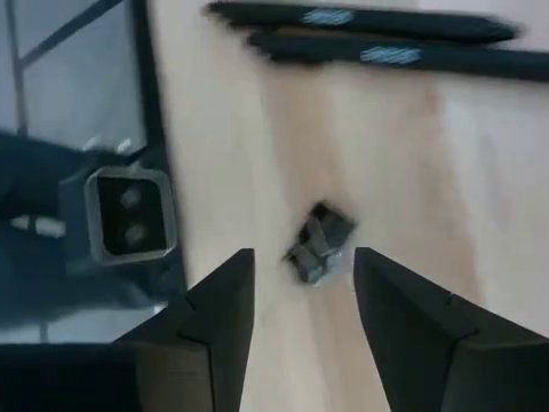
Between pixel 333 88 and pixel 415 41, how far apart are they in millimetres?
37

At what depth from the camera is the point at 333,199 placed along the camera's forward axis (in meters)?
0.163

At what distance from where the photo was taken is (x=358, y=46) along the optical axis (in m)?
0.150

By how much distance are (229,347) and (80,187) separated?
12.2 centimetres

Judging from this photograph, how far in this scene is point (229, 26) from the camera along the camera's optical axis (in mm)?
191

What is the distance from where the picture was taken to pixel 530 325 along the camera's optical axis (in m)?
0.127

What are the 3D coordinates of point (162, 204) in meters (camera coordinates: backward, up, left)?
(-0.190, 0.001, 0.057)

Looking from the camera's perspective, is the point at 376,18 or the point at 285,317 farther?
the point at 285,317

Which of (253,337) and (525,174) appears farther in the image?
(253,337)

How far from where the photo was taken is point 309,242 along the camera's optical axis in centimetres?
16.0

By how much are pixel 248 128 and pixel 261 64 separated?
0.032 meters

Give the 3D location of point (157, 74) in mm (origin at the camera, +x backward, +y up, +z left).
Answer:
(-217, 77, 69)

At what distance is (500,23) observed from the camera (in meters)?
0.129

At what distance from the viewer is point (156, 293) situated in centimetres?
20.6

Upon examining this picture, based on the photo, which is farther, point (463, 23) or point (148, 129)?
point (148, 129)

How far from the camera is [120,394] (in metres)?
0.036

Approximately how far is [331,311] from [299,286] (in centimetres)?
1.8

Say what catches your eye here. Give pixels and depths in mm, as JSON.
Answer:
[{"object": "black binder clip", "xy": [315, 242], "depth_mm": 157}]
